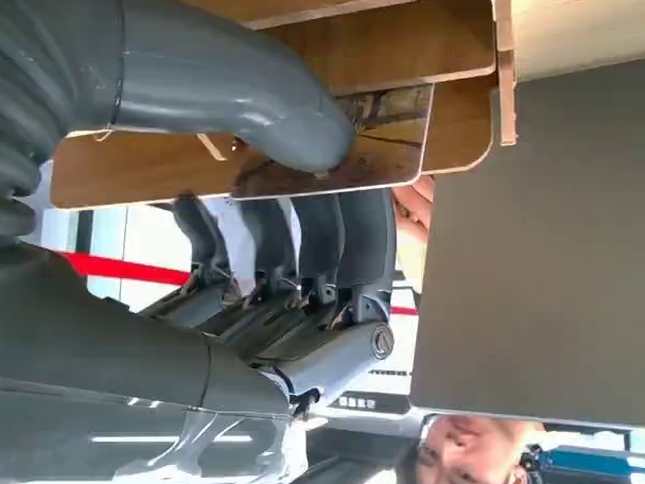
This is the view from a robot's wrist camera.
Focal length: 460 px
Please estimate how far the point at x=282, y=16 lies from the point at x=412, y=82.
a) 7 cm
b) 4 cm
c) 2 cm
b
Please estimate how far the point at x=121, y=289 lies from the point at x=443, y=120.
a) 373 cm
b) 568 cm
a
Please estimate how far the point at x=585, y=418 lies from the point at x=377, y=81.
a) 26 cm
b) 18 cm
b
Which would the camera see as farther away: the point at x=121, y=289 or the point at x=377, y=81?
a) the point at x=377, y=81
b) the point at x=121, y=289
b
